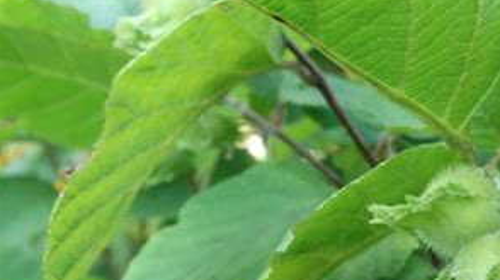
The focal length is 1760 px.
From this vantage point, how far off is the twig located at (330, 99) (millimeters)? roughly 422 millimeters
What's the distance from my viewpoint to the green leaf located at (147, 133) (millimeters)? roughly 362 millimeters
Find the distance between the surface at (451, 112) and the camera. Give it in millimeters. roughly 369 millimeters
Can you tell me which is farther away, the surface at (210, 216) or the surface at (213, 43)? the surface at (210, 216)
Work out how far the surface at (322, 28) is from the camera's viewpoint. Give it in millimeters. roughly 343 millimeters
